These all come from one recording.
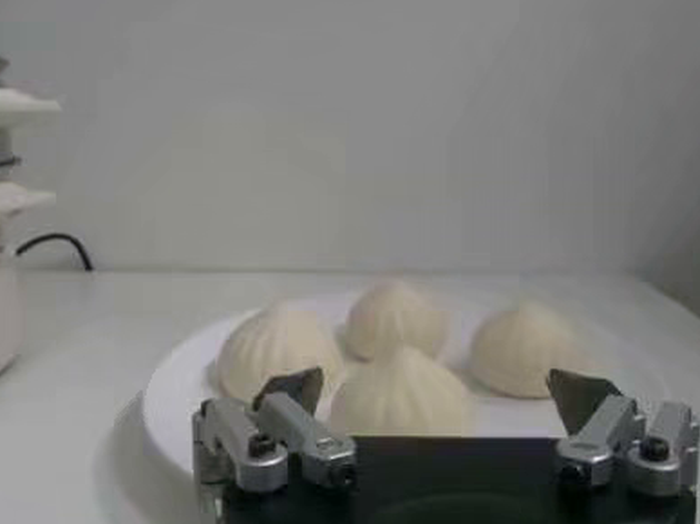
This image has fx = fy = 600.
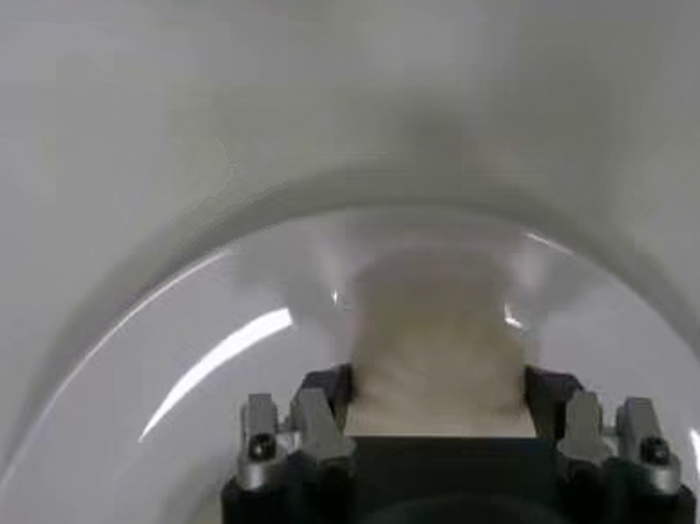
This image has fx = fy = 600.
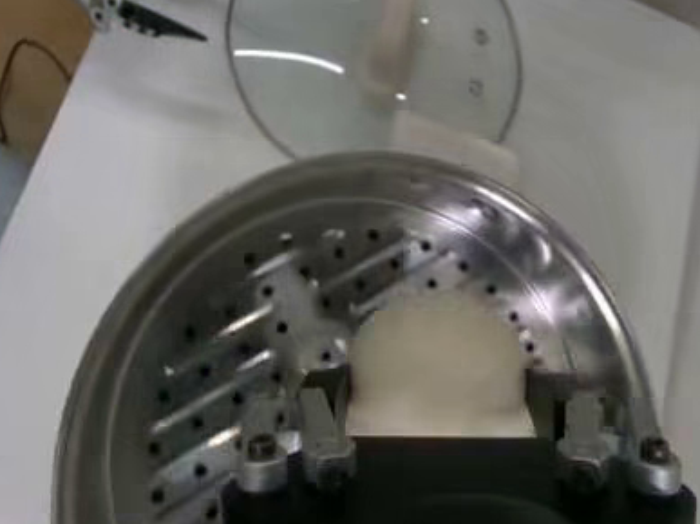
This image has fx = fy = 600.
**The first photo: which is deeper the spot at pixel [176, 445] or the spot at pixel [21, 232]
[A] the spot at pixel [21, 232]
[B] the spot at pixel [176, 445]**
A

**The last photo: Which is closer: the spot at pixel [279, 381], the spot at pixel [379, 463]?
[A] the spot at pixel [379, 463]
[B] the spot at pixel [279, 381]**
A

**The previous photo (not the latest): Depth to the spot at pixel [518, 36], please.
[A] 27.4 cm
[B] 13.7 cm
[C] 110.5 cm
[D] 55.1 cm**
A

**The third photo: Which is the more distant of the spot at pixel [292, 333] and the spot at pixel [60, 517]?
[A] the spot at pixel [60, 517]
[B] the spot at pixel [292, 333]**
B

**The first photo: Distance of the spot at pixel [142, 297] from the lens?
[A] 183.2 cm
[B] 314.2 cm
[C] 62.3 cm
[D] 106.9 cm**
C

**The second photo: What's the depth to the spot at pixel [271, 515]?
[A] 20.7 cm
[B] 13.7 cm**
B

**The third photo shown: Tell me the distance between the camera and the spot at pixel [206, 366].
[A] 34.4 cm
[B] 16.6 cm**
A

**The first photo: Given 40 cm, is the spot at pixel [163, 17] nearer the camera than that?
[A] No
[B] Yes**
A

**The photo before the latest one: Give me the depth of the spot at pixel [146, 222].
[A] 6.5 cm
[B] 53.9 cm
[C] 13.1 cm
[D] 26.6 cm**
D

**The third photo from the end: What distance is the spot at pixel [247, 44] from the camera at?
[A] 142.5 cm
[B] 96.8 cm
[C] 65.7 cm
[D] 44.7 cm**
C

